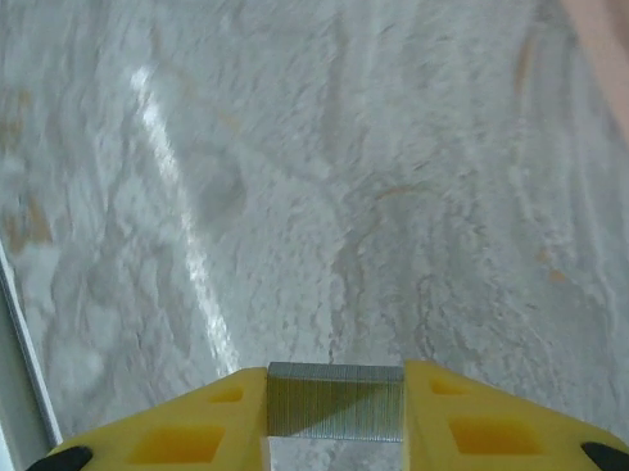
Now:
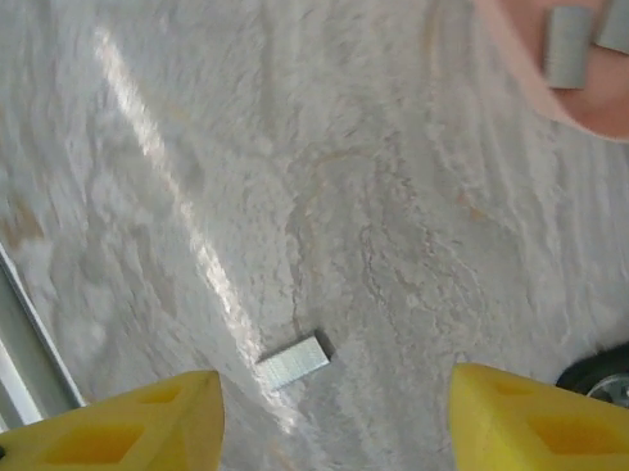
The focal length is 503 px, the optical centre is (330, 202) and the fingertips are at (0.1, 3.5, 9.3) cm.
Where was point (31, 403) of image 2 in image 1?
[1, 438]
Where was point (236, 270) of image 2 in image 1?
[268, 308]
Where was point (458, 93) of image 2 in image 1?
[550, 134]
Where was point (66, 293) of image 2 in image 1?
[66, 311]
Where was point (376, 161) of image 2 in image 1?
[447, 201]
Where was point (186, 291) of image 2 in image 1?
[205, 327]
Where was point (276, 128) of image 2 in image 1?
[336, 151]
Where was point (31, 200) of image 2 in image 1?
[45, 200]
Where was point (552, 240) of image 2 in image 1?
out of view
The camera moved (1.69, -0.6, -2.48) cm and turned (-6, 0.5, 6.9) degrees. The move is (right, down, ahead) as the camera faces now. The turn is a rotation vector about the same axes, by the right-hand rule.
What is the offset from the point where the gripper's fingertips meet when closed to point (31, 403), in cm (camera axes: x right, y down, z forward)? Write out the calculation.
In image 1: (1, 438)
Lens distortion: small
With the camera's turn undone = (1, 438) rotated by (6, -0.5, -6.9) degrees = (36, 414)
Disparity in y = 414 - 403 = 11 px
Pixels from centre = 414 - 202 = 212 px
Depth = (focal length * move down - pixels from centre * move ahead) / disparity = (503 * (-0.6) - 212 * (-2.48)) / 11 = (-301.8 - (-525.76)) / 11 = 223.96 / 11 = 20.4 cm
Right of the camera ≈ -12.3 cm
Down from the camera ≈ 8.3 cm
Offset = (right, down, depth) - fingertips = (-12.3, 8.3, 20.4) - (0.1, 3.5, 9.3) = (-12.4, 4.8, 11.1) cm
Would the fingertips close on that exact spot? no
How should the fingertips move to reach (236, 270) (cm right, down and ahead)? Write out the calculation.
In image 1: (268, 308)
Lens distortion: small
With the camera's turn undone = (268, 308) rotated by (6, -0.5, -6.9) degrees = (274, 261)
Disparity in x = 274 - 236 = 38 px
Pixels from centre = 274 - 330 = -56 px
Depth = (focal length * move right - pixels from centre * move ahead) / disparity = (503 * 1.69 - (-56) * (-2.48)) / 38 = (850.07 - 138.88) / 38 = 711.19 / 38 = 18.7 cm
Right of the camera = (x - centre x) * depth / focal length = (236 - 330) * 18.7 / 503 = -3.5 cm
Down from the camera = (y - centre y) * depth / focal length = (270 - 202) * 18.7 / 503 = 2.5 cm
Offset = (right, down, depth) - fingertips = (-3.5, 2.5, 18.7) - (0.1, 3.5, 9.3) = (-3.6, -1.0, 9.4) cm
Would the fingertips close on that exact spot? no
